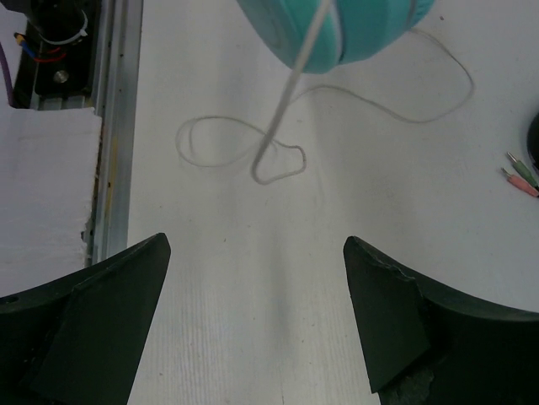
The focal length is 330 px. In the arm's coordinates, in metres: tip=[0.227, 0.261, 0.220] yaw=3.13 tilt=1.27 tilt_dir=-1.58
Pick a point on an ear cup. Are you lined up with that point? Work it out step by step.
Ear cup: pixel (281, 21)
Spot straight below the gripper: (262, 297)
Error right in the picture ≈ 0.009 m
Error up in the picture ≈ 0.068 m
Picture right, in the arm's axes = (cos(yaw), sin(yaw)) = (cos(3.13), sin(3.13)) = (-1.000, 0.012)
Picture up, in the arm's axes = (-sin(yaw), cos(yaw)) = (-0.012, -1.000)
Move = error right × picture right + error up × picture up = 0.009 × (-1.000, 0.012) + 0.068 × (-0.012, -1.000) = (-0.010, -0.068) m
Target = tip + move = (0.227, 0.261) + (-0.010, -0.068) = (0.217, 0.193) m
Distance to move = √((-0.010)² + (-0.068)²) = 0.069 m
Lined up (within 0.02 m)? 0.069 ≥ 0.02, so no
